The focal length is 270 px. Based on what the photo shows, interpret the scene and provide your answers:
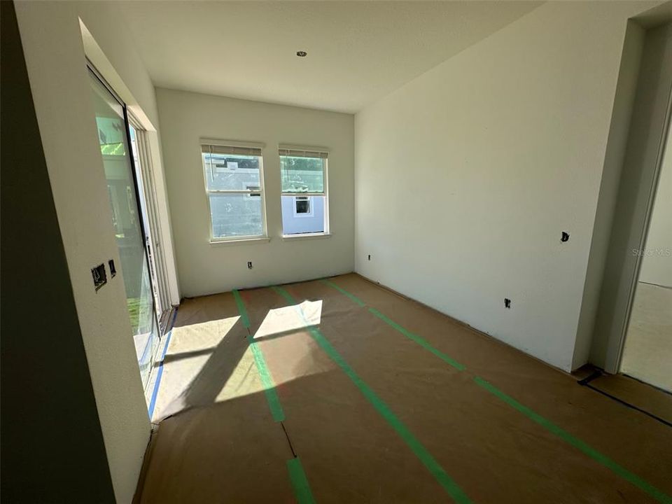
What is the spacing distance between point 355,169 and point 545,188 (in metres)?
3.07

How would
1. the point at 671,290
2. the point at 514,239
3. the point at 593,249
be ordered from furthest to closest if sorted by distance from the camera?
the point at 671,290
the point at 514,239
the point at 593,249

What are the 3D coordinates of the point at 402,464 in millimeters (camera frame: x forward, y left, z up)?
(1502, -363, -1167)

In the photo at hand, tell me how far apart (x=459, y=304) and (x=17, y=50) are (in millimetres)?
3500

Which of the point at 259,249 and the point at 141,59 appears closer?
the point at 141,59

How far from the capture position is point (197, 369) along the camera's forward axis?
7.77ft

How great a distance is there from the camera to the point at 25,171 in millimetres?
813

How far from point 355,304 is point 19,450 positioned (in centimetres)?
317

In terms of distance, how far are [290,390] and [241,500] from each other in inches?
30.7

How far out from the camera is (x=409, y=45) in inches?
103

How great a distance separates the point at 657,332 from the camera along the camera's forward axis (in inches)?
107

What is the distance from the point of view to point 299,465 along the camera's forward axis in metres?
1.50

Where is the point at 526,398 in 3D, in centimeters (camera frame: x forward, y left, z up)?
(196, -137, -105)

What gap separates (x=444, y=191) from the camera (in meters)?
3.15

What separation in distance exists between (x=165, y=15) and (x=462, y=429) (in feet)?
12.0

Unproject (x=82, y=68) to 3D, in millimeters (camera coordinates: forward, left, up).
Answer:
(1234, 1142, 829)

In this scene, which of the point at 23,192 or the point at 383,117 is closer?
the point at 23,192

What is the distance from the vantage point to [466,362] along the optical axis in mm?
2416

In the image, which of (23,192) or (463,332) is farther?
(463,332)

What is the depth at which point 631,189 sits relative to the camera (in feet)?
6.46

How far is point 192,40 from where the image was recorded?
2.46 m

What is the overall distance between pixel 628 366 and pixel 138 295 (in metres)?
4.04

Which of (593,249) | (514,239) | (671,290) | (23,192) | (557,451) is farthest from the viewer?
(671,290)
